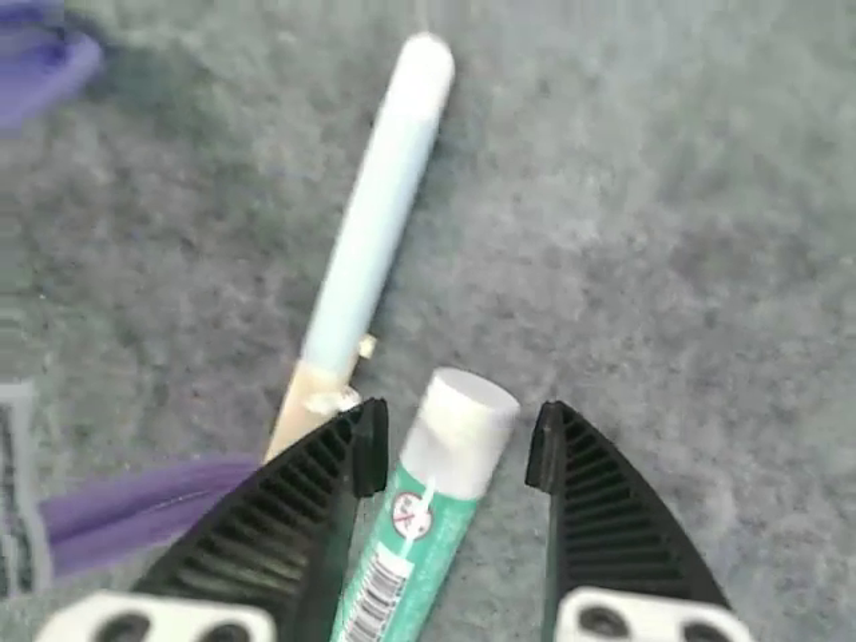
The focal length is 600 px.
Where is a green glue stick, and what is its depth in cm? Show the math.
Pixel: (434, 495)
Opposite edges: (384, 500), (464, 532)
Span in pixels = √((464 − 384)² + (532 − 500)²) = 86 px
True span ≈ 2.1 cm
Depth = focal length × true span / span in pixels = 600 × 2.1 / 86 = 14.7 cm
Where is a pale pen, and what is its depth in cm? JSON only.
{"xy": [375, 228], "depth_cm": 13.4}
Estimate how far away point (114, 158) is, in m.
0.154
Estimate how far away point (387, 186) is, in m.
0.132
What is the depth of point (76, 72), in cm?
15.0
